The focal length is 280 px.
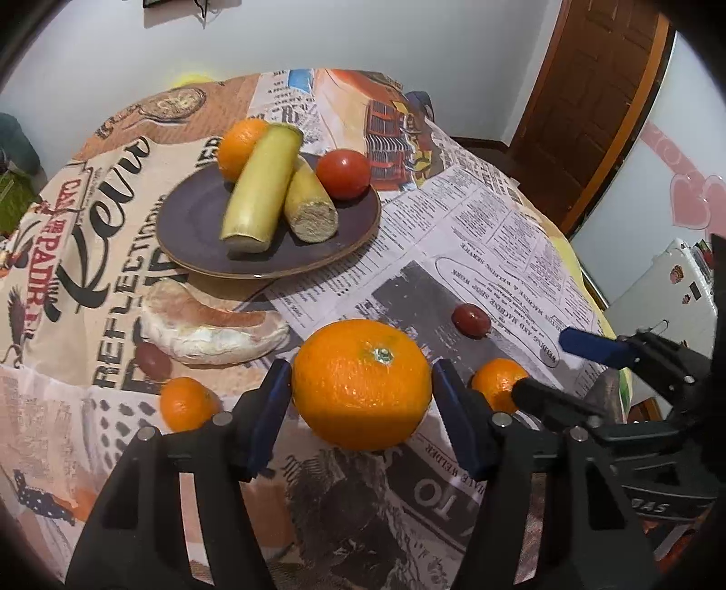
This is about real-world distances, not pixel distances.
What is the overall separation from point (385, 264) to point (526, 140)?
2.16 meters

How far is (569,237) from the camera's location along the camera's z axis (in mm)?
1045

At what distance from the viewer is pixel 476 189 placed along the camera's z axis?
290 mm

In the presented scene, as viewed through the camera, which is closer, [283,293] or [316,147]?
[283,293]

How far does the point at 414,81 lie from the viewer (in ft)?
3.92

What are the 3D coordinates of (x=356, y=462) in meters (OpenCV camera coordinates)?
(-0.003, 0.085, 0.122)

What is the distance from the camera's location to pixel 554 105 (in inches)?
49.06

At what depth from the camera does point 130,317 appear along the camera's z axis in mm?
147

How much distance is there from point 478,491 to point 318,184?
0.765 feet

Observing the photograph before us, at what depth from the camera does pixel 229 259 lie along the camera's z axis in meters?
0.18

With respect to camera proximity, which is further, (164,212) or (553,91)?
(553,91)

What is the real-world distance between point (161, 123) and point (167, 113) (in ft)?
0.12

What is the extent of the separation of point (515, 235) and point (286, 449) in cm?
28.3

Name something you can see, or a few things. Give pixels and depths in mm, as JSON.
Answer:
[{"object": "purple plate", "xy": [181, 218], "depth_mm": 193}]

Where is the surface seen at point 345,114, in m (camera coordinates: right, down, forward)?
(-0.025, -0.258, 0.346)

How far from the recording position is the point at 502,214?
0.901 ft

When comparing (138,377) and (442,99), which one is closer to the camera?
(138,377)

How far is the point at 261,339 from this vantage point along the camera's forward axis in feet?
0.48
